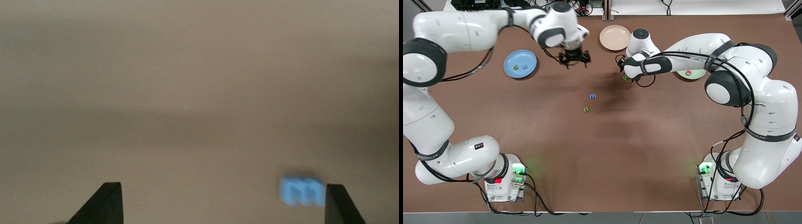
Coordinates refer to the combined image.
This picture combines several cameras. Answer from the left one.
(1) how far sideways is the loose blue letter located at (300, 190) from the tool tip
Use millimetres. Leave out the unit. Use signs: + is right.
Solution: 61
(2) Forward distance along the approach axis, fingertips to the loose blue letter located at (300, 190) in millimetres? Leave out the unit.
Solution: 148
